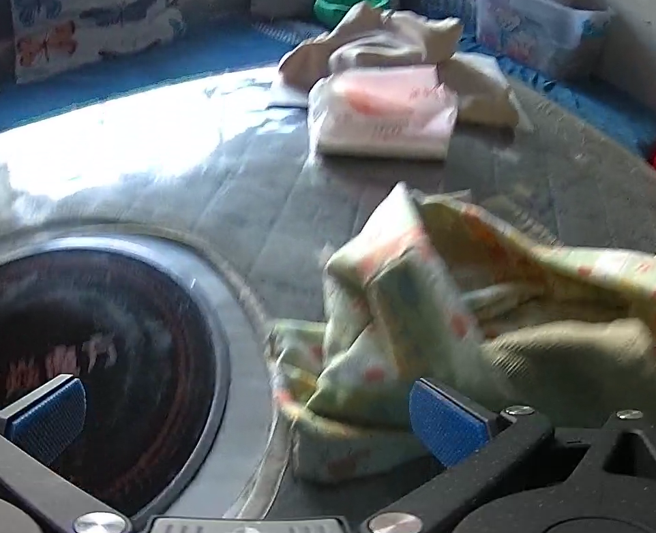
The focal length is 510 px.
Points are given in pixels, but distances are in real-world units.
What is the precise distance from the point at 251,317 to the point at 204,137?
241mm

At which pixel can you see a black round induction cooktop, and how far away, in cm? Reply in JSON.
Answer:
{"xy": [55, 358], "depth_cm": 28.7}

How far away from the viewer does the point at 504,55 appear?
1649 millimetres

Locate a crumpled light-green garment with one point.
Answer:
[485, 317]

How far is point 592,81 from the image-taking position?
1566mm

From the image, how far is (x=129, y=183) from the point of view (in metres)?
0.427

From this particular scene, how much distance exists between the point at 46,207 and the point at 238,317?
0.219 m

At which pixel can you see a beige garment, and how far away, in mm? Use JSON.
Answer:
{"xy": [389, 38], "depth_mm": 585}

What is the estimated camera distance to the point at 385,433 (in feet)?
0.824

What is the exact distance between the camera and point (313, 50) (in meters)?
0.582

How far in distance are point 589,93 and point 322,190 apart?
4.828 ft

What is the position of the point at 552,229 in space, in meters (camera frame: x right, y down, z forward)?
(0.197, -0.031, 0.411)

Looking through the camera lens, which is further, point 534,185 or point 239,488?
point 534,185

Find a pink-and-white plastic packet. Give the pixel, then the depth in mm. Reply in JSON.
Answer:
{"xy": [382, 113], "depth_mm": 446}

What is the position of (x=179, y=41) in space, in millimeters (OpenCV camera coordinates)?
(-535, -845, 1704)

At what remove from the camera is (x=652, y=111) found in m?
1.468

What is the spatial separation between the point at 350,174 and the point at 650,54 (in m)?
1.623

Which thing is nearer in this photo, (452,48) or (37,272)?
(37,272)

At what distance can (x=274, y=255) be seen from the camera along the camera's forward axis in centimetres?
36.7

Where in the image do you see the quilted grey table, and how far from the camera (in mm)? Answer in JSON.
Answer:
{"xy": [178, 202], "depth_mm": 408}

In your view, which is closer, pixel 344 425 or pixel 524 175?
pixel 344 425

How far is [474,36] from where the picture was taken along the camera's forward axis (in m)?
1.769
